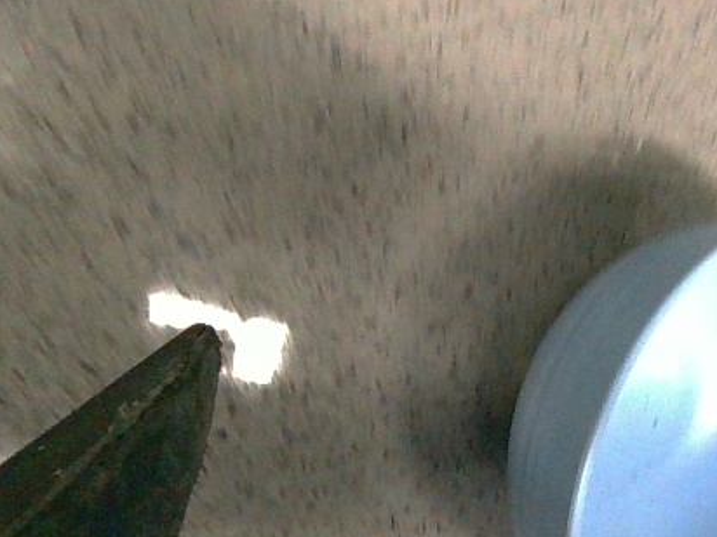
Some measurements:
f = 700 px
Find the depth of the blue bowl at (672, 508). (in centimeters)
21.0 centimeters

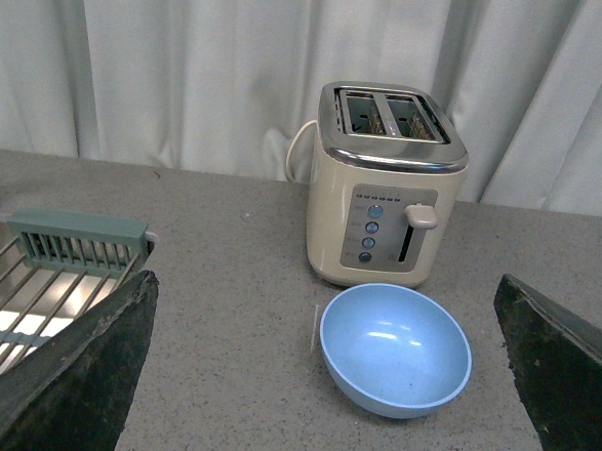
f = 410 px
Find the depth of the blue bowl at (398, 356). (in centimeters)
41.4 centimeters

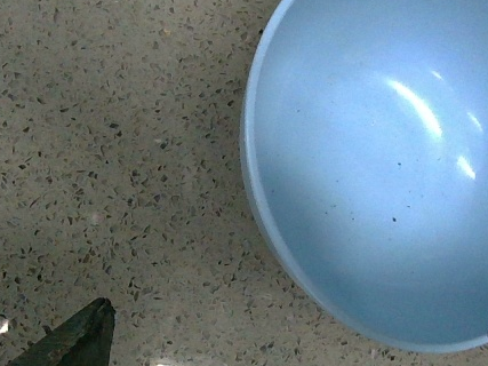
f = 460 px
Find the depth of the blue bowl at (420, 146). (in centimeters)
20.0 centimeters

